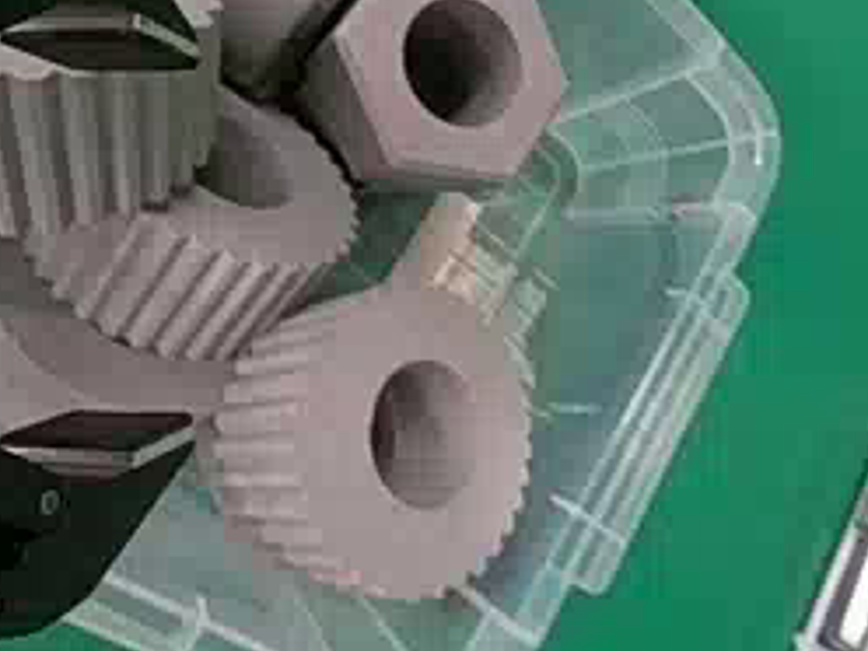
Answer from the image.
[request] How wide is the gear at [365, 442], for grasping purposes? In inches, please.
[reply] I'd put it at 4.2 in.
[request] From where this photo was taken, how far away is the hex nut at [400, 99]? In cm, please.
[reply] Approximately 27.7 cm.
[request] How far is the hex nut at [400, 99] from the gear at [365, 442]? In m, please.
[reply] About 0.122 m.
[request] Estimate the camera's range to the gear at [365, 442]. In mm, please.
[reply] Somewhere near 236 mm.
